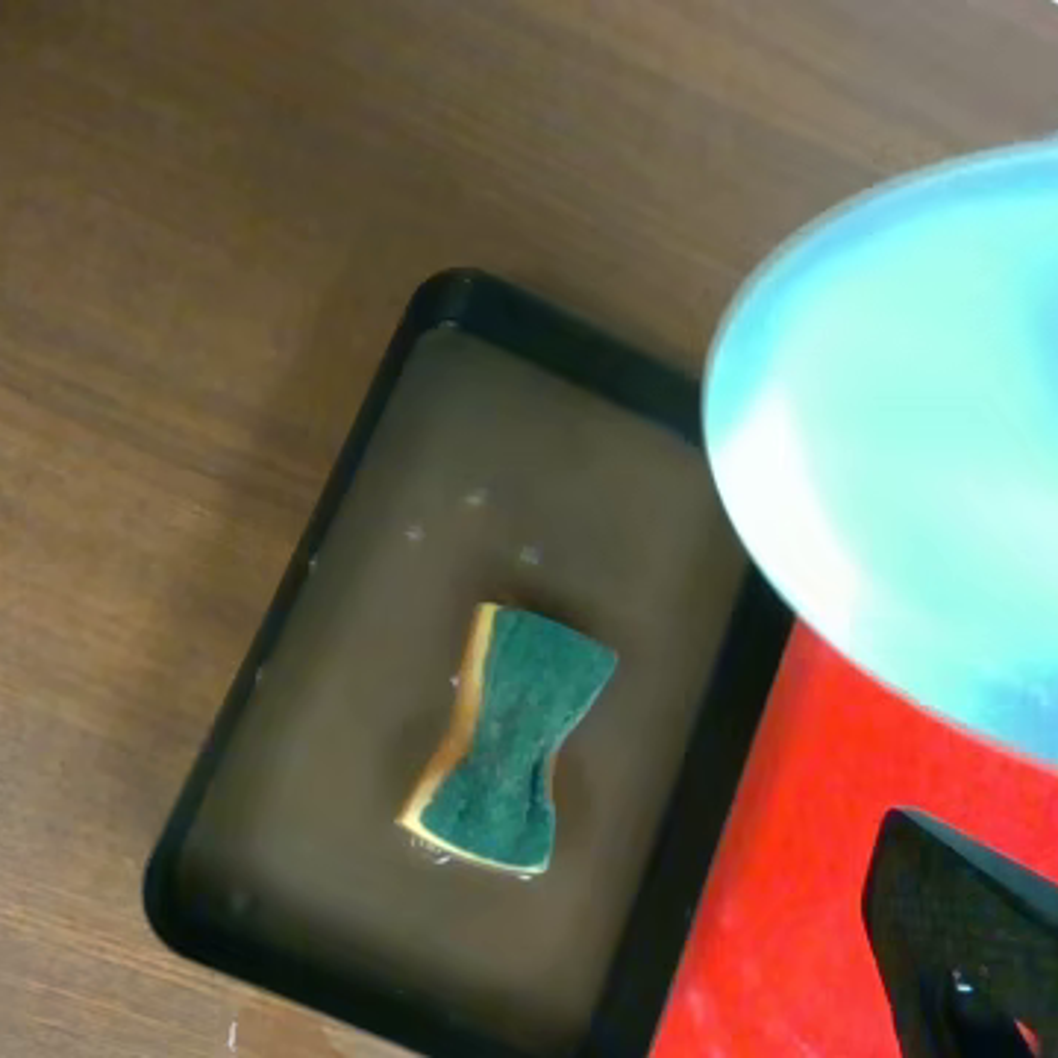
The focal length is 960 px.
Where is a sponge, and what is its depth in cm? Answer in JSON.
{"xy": [536, 671], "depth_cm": 36.5}
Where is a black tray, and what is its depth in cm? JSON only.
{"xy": [465, 298], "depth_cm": 39.3}
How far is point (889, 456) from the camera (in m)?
0.251
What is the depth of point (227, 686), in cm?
36.9
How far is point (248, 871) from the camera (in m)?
0.353
